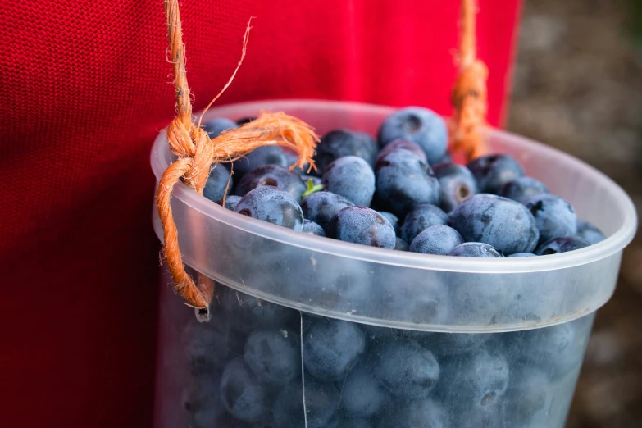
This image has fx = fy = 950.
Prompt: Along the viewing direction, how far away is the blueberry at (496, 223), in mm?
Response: 231 millimeters.

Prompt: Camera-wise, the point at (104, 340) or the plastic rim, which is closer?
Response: The plastic rim.

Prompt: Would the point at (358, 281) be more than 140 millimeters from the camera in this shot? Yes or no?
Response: Yes.

